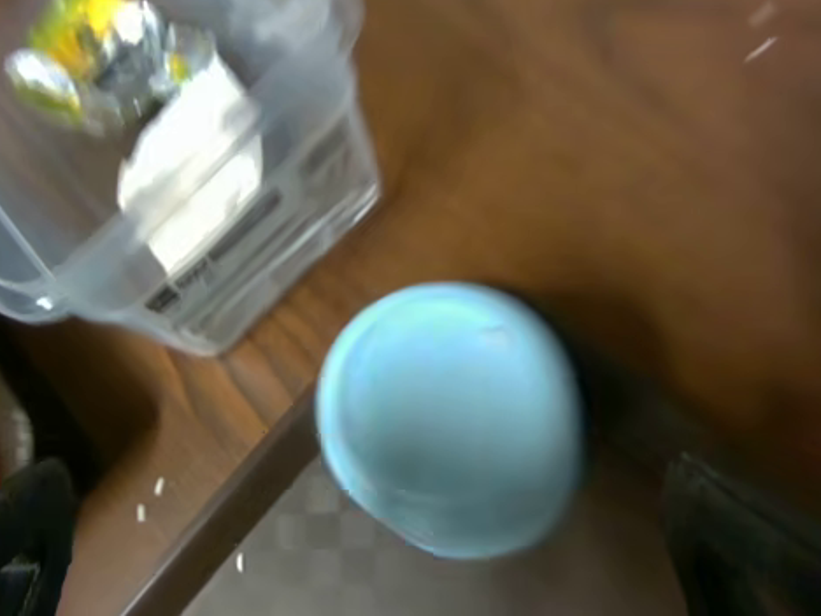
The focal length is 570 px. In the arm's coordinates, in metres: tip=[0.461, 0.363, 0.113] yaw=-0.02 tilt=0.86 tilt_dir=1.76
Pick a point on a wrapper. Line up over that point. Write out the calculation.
Wrapper: at (97, 55)
Spot straight below the gripper: (406, 515)
Offset right in the picture ≈ -0.168 m
Offset up in the picture ≈ 0.225 m
Picture right, in the arm's axes = (cos(yaw), sin(yaw)) = (cos(-0.02), sin(-0.02)) = (1.000, -0.020)
Picture up, in the arm's axes = (-sin(yaw), cos(yaw)) = (0.020, 1.000)
Move = offset right × picture right + offset up × picture up = -0.168 × (1.000, -0.020) + 0.225 × (0.020, 1.000) = (-0.164, 0.228) m
Target = tip + move = (0.461, 0.363) + (-0.164, 0.228) = (0.297, 0.591) m
Distance to move = √((-0.164)² + 0.228²) = 0.281 m
Lined up before moving (within 0.02 m)? 0.281 ≥ 0.02, so no
